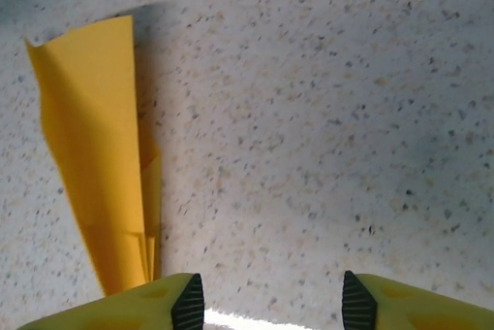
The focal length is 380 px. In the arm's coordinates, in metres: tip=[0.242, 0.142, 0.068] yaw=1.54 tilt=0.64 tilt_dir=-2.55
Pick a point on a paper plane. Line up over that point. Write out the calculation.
Paper plane: at (102, 167)
Spot straight below the gripper: (334, 246)
Offset right in the picture ≈ -0.109 m
Offset up in the picture ≈ 0.032 m
Picture right, in the arm's axes = (cos(yaw), sin(yaw)) = (cos(1.54), sin(1.54)) = (0.031, 1.000)
Picture up, in the arm's axes = (-sin(yaw), cos(yaw)) = (-1.000, 0.031)
Move = offset right * picture right + offset up * picture up = -0.109 * (0.031, 1.000) + 0.032 * (-1.000, 0.031) = (-0.035, -0.108) m
Target = tip + move = (0.242, 0.142) + (-0.035, -0.108) = (0.207, 0.034) m
Distance to move = sqrt((-0.035)^2 + (-0.108)^2) = 0.114 m
Lined up to begin with (within 0.02 m)? 0.114 >= 0.02, so no
